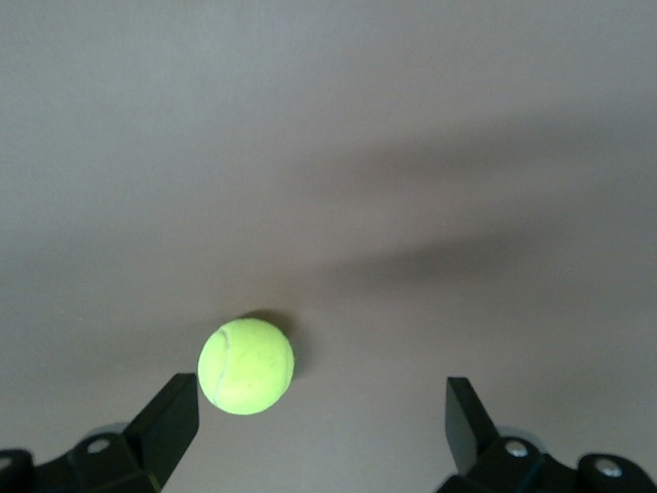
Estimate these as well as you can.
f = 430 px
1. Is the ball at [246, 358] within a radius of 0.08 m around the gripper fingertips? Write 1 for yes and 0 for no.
0
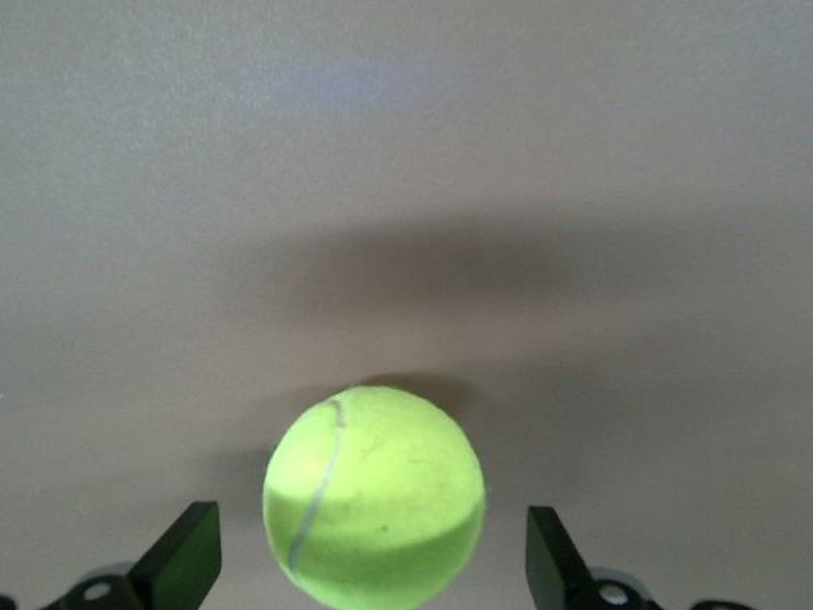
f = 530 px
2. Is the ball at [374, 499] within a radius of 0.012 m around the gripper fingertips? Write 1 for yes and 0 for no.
0
